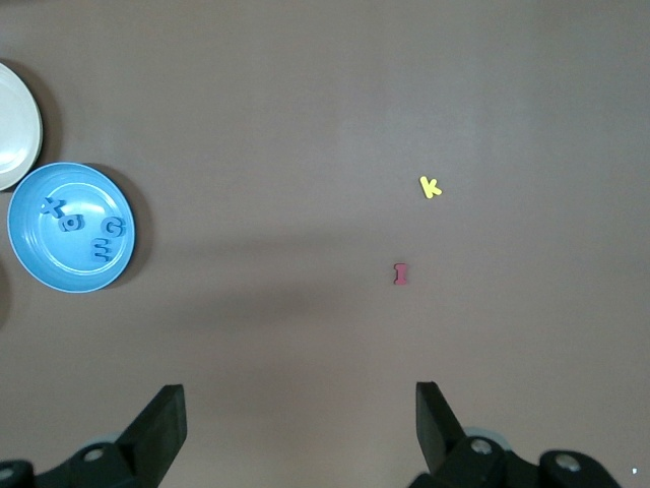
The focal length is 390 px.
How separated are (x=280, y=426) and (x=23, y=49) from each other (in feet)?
2.28

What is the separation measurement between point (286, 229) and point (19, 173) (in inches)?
16.24

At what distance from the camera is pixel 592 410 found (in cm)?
60.4

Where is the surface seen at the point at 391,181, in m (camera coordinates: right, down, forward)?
(0.094, -0.094, 0.574)

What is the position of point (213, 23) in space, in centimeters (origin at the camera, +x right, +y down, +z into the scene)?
(-16.2, -31.8, 55.8)

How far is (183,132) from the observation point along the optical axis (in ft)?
1.91

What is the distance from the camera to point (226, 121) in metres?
0.58

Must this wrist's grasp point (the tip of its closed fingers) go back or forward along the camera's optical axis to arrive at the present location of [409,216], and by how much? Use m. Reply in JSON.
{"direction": "forward", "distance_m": 0.415}

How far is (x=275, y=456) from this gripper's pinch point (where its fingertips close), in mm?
566

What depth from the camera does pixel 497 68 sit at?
54.4cm

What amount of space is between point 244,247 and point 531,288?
43.6 centimetres

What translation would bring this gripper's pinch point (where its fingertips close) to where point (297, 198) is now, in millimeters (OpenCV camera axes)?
(-34, -130, 421)

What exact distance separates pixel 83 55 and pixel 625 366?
0.94 metres

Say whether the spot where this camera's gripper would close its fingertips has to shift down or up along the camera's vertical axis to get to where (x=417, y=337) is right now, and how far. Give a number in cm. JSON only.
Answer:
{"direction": "down", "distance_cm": 8.0}

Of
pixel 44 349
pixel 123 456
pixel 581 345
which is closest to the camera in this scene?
pixel 123 456

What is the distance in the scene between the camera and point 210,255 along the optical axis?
0.60 m

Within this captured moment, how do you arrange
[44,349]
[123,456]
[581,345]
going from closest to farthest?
[123,456]
[581,345]
[44,349]

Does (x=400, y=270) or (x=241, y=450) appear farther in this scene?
(x=241, y=450)

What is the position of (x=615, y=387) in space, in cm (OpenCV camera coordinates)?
(44.3, 21.7, 59.7)

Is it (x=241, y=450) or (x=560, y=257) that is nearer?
(x=560, y=257)

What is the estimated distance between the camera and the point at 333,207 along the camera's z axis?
0.58 m

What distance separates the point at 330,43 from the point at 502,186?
1.048ft

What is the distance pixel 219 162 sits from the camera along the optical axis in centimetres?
58.4

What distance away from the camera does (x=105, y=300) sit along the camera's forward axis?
624 mm

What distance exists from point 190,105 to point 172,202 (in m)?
0.15

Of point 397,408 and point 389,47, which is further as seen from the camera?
point 397,408

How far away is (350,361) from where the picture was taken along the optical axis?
61.5cm
